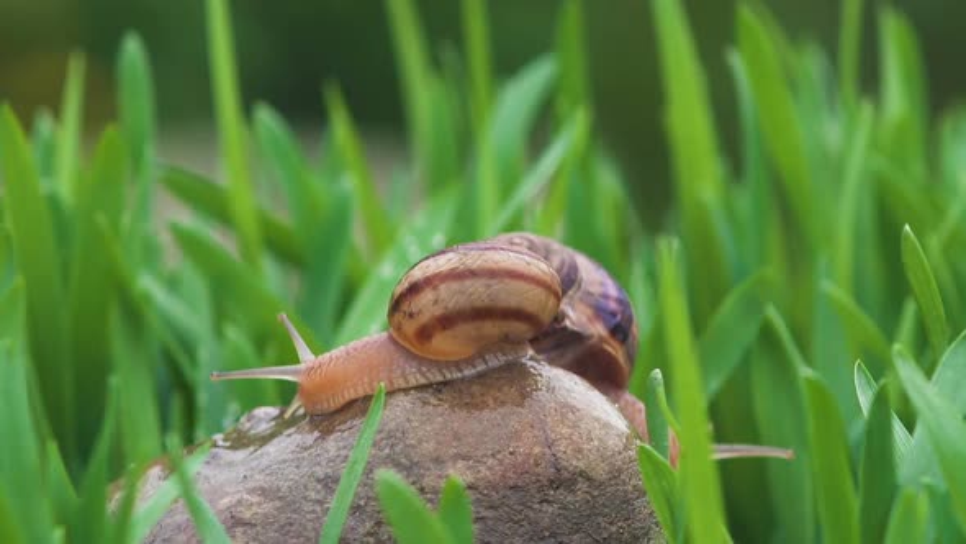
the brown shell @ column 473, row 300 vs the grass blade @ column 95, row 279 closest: brown shell
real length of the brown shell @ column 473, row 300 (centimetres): 3
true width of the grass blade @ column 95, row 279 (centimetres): 1
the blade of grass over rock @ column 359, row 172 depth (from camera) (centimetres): 59
